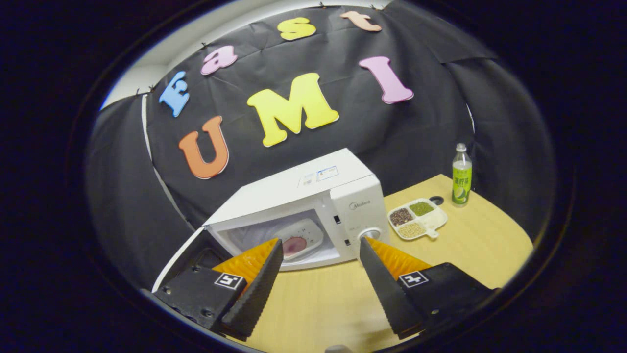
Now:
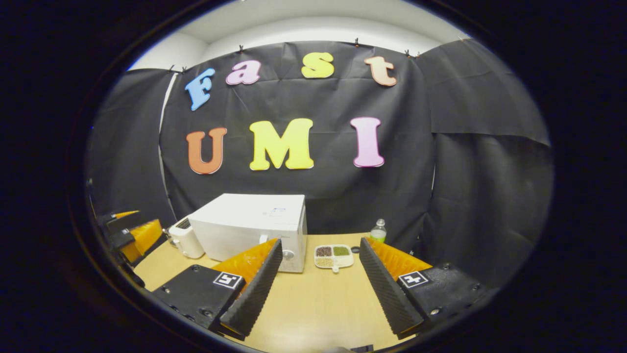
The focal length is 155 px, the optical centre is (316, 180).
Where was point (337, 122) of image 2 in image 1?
[345, 67]
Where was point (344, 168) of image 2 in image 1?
[374, 109]
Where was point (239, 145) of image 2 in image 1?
[242, 126]
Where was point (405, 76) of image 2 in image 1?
[386, 23]
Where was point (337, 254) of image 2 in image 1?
[419, 213]
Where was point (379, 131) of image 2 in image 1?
[393, 67]
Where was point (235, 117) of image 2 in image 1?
[227, 101]
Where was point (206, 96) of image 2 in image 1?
[186, 96]
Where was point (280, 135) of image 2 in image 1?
[286, 97]
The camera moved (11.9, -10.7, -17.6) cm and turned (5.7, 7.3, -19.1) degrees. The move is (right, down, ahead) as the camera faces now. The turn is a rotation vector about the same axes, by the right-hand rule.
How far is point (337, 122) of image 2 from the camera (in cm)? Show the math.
In image 1: (345, 67)
Lens distortion: too large to triangulate
Estimated depth ~ 76.2 cm
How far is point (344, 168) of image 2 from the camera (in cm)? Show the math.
In image 1: (374, 109)
Lens distortion: too large to triangulate
Estimated depth ~ 80.1 cm
